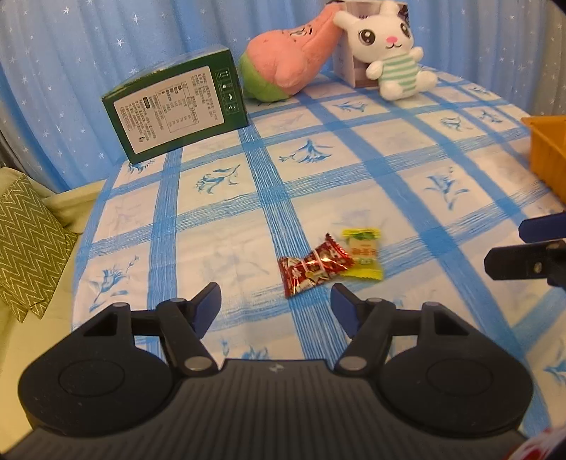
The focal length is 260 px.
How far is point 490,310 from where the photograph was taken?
0.470ft

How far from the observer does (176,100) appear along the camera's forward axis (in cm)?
33.7

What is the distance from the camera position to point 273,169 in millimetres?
299

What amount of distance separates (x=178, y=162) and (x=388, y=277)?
0.31 metres

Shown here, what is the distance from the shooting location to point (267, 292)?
194 mm

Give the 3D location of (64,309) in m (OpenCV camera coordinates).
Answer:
(-0.676, 0.273, 0.613)

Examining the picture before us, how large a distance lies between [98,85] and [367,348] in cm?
96.7

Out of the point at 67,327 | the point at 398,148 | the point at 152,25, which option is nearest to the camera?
the point at 398,148

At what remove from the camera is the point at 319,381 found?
5.3cm

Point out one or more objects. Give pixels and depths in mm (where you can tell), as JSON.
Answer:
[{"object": "green box", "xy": [176, 103], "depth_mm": 339}, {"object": "green zigzag cushion", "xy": [25, 243]}, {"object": "red snack packet", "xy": [313, 266], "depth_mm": 190}, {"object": "yellow snack packet", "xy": [364, 253], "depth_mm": 190}, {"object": "blue-checked tablecloth", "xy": [219, 226], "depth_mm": 249}, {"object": "pink-and-green plush", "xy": [286, 59], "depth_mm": 376}]

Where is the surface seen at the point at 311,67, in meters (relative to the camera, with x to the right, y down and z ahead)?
(0.066, -0.288, 0.424)

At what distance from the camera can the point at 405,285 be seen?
6.96 inches

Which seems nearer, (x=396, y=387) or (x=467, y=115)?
(x=396, y=387)

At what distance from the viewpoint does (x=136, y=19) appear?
480 millimetres

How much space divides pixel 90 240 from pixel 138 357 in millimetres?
286

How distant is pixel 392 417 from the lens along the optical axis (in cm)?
4.0

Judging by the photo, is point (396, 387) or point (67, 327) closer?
point (396, 387)

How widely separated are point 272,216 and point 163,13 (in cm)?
67.8
